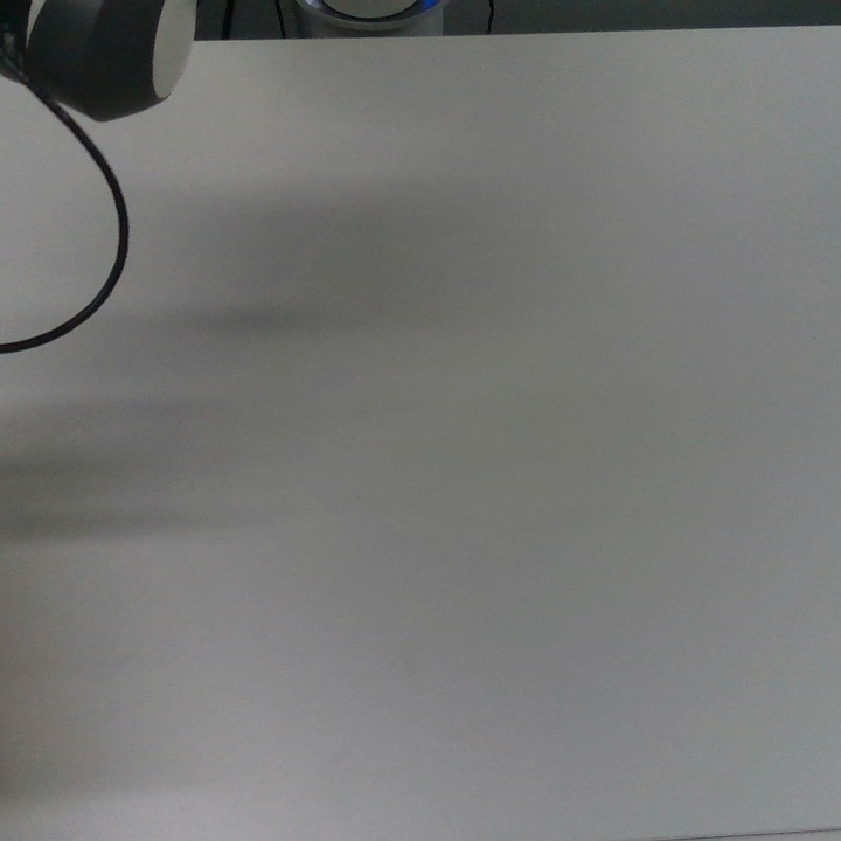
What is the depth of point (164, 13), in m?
0.528
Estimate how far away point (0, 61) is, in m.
0.542
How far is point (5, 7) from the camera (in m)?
0.515
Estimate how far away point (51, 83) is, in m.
0.541
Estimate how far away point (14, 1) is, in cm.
51.3
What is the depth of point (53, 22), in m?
0.515
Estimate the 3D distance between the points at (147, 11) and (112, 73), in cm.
3.6
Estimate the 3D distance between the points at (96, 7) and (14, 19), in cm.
4.4
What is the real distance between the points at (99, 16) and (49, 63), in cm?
4.0
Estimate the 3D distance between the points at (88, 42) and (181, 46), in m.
0.051
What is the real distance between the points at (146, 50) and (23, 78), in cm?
7.7
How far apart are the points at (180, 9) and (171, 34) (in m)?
0.015
